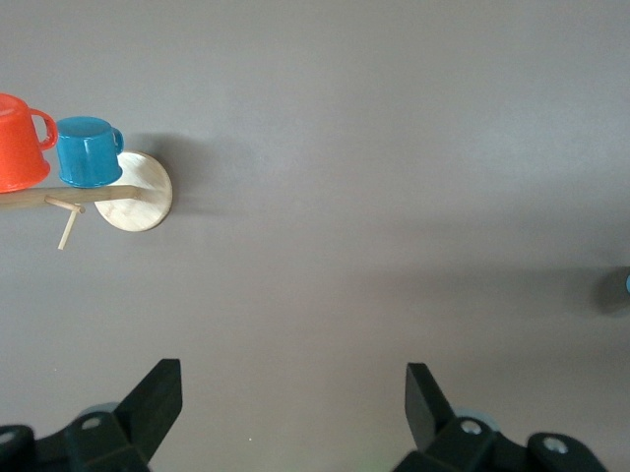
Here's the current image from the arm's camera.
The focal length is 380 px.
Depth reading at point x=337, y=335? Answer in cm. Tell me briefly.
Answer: By my estimate, point x=337, y=335 is 64.5 cm from the camera.
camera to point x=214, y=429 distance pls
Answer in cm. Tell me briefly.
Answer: In camera coordinates, point x=214, y=429 has a depth of 68.5 cm.
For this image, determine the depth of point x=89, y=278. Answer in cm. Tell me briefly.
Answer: Point x=89, y=278 sits 64.7 cm from the camera.
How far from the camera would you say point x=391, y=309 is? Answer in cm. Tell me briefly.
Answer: In camera coordinates, point x=391, y=309 has a depth of 63.3 cm.
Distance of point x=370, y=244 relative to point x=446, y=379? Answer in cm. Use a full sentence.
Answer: Measured in 3D, the distance from point x=446, y=379 to point x=370, y=244 is 27.0 cm.
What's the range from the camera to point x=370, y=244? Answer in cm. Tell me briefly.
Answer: In camera coordinates, point x=370, y=244 has a depth of 61.7 cm.
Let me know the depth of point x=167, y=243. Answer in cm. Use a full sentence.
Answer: In this image, the depth of point x=167, y=243 is roughly 63.1 cm.
